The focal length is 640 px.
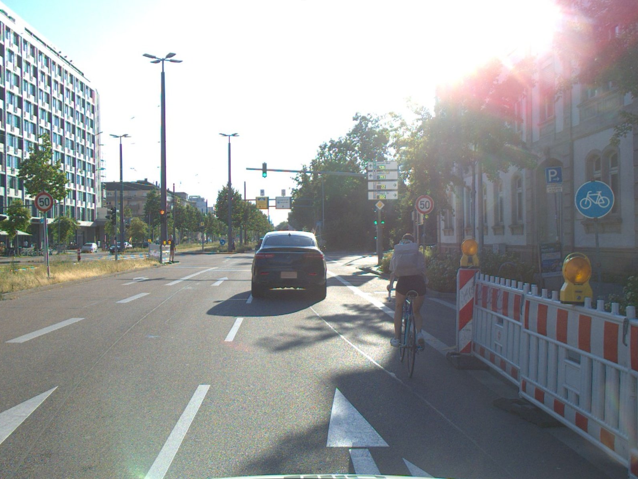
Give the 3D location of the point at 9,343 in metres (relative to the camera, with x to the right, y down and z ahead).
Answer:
(-4.42, 1.42, 9.08)

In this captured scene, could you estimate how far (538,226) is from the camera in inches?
1002

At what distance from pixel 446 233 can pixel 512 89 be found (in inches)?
836

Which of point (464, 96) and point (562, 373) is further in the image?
point (464, 96)

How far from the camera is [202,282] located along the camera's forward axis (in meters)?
22.7

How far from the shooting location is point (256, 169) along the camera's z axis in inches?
1559

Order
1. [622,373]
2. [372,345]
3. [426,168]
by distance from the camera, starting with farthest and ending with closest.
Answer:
[426,168] > [372,345] > [622,373]

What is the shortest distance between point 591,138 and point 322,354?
15.4 metres

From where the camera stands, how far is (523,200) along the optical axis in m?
26.8

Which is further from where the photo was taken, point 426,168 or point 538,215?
point 426,168

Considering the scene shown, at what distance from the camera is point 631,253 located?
18.5 meters

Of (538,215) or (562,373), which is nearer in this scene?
(562,373)

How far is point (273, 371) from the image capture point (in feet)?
24.7

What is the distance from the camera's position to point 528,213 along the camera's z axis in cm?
2597

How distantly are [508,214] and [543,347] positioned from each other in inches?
941

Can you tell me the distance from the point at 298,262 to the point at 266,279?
90 centimetres

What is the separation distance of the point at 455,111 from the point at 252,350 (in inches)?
535

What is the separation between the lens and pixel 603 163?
20.0 m

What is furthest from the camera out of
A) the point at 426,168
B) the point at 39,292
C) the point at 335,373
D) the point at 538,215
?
the point at 426,168

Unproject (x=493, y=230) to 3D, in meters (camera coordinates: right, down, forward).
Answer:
(8.25, -0.42, 30.69)

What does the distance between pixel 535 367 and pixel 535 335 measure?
0.90ft

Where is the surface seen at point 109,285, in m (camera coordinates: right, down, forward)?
(-7.00, 1.45, 21.29)

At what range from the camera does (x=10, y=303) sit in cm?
1483
